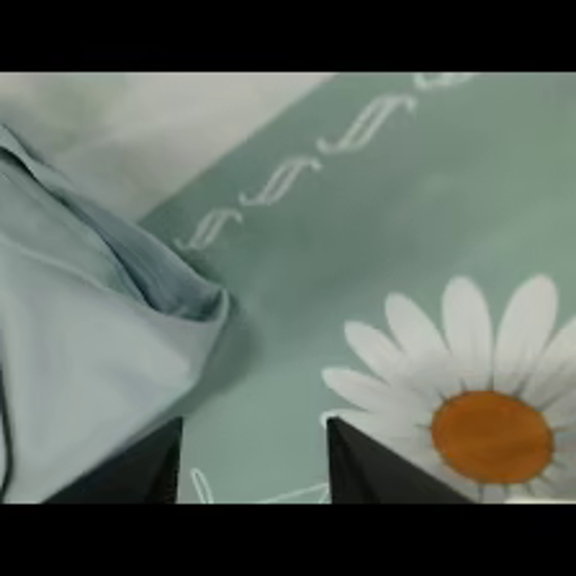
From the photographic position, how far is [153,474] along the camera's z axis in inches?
5.94

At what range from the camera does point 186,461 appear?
27.1cm

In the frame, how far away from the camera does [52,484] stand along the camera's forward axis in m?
0.32

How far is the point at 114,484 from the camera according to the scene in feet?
0.46

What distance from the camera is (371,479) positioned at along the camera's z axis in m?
0.15

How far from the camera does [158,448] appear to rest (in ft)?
0.54

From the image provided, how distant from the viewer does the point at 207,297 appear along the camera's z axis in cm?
23.4

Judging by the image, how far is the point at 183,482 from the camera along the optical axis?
276 mm
